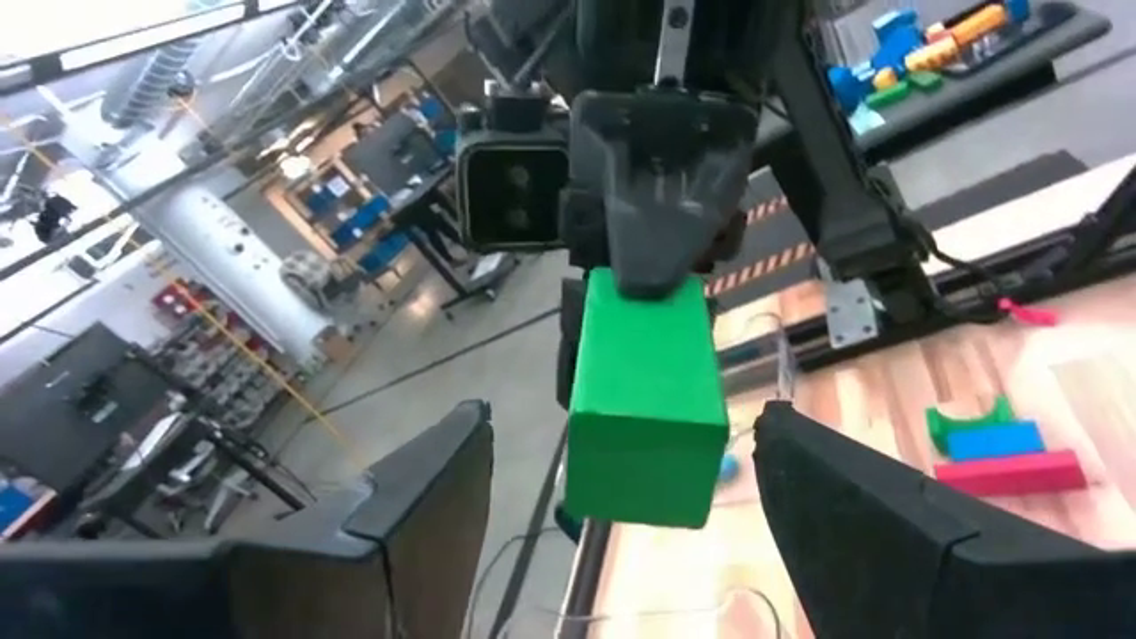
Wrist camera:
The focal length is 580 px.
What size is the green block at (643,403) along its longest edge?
5.1 centimetres.
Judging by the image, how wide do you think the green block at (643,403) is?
2.8 centimetres.
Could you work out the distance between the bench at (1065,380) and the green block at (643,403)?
53.7 centimetres.
